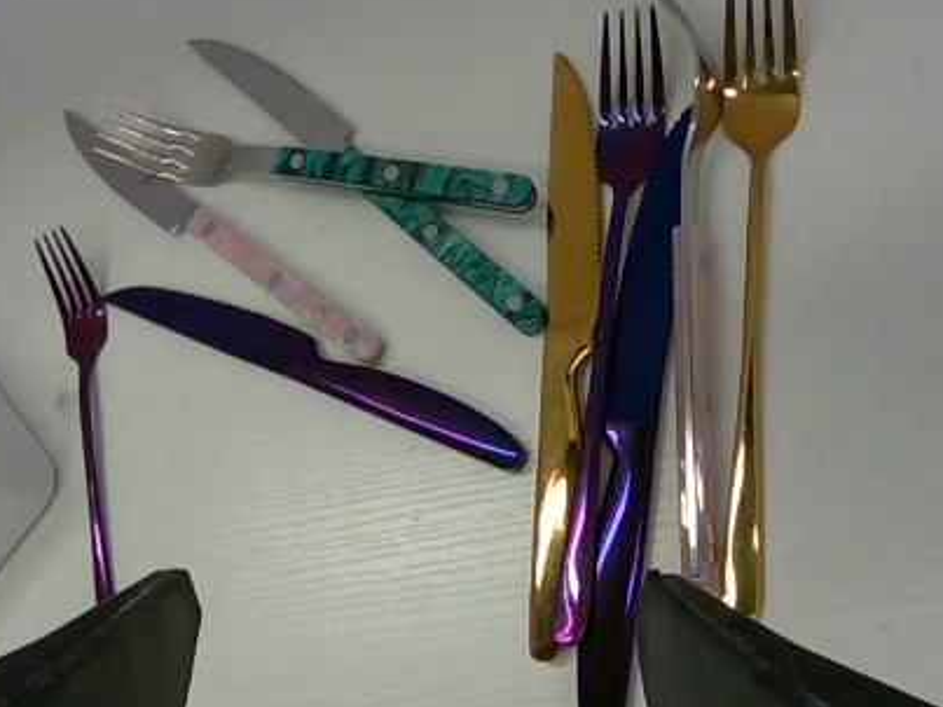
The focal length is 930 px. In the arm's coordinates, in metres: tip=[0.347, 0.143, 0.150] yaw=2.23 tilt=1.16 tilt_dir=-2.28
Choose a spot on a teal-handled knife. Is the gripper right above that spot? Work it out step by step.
Teal-handled knife: at (443, 246)
Going straight down, the gripper lands at: (623, 646)
Offset right in the picture: about -0.054 m
Offset up in the picture: about 0.142 m
Picture right, in the arm's axes = (cos(yaw), sin(yaw)) = (cos(2.23), sin(2.23)) = (-0.612, 0.790)
Picture up, in the arm's axes = (-sin(yaw), cos(yaw)) = (-0.790, -0.612)
Move = offset right * picture right + offset up * picture up = -0.054 * (-0.612, 0.790) + 0.142 * (-0.790, -0.612) = (-0.079, -0.130) m
New position = tip + move = (0.347, 0.143) + (-0.079, -0.130) = (0.268, 0.013) m
Distance to move = sqrt((-0.079)^2 + (-0.130)^2) = 0.152 m
Lined up (within 0.02 m)? 0.152 >= 0.02, so no
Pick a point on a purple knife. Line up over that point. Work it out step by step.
Purple knife: at (338, 375)
Going straight down, the gripper lands at: (623, 646)
Offset right in the picture: about -0.098 m
Offset up in the picture: about 0.102 m
Picture right, in the arm's axes = (cos(yaw), sin(yaw)) = (cos(2.23), sin(2.23)) = (-0.612, 0.790)
Picture up, in the arm's axes = (-sin(yaw), cos(yaw)) = (-0.790, -0.612)
Move = offset right * picture right + offset up * picture up = -0.098 * (-0.612, 0.790) + 0.102 * (-0.790, -0.612) = (-0.021, -0.140) m
New position = tip + move = (0.347, 0.143) + (-0.021, -0.140) = (0.326, 0.003) m
Distance to move = sqrt((-0.021)^2 + (-0.140)^2) = 0.142 m
Already lined up (within 0.02 m)? 0.142 >= 0.02, so no
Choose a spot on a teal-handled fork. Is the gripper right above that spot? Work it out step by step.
Teal-handled fork: at (373, 165)
Going straight down, the gripper lands at: (623, 646)
Offset right in the picture: about -0.078 m
Offset up in the picture: about 0.177 m
Picture right, in the arm's axes = (cos(yaw), sin(yaw)) = (cos(2.23), sin(2.23)) = (-0.612, 0.790)
Picture up, in the arm's axes = (-sin(yaw), cos(yaw)) = (-0.790, -0.612)
Move = offset right * picture right + offset up * picture up = -0.078 * (-0.612, 0.790) + 0.177 * (-0.790, -0.612) = (-0.092, -0.170) m
New position = tip + move = (0.347, 0.143) + (-0.092, -0.170) = (0.255, -0.027) m
Distance to move = sqrt((-0.092)^2 + (-0.170)^2) = 0.193 m
Lined up (within 0.02 m)? 0.193 >= 0.02, so no
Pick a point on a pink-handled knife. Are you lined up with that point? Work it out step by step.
Pink-handled knife: at (244, 263)
Going straight down, the gripper lands at: (623, 646)
Offset right in the picture: about -0.141 m
Offset up in the picture: about 0.156 m
Picture right, in the arm's axes = (cos(yaw), sin(yaw)) = (cos(2.23), sin(2.23)) = (-0.612, 0.790)
Picture up, in the arm's axes = (-sin(yaw), cos(yaw)) = (-0.790, -0.612)
Move = offset right * picture right + offset up * picture up = -0.141 * (-0.612, 0.790) + 0.156 * (-0.790, -0.612) = (-0.037, -0.207) m
New position = tip + move = (0.347, 0.143) + (-0.037, -0.207) = (0.310, -0.064) m
Distance to move = sqrt((-0.037)^2 + (-0.207)^2) = 0.210 m
Lined up (within 0.02 m)? 0.210 >= 0.02, so no
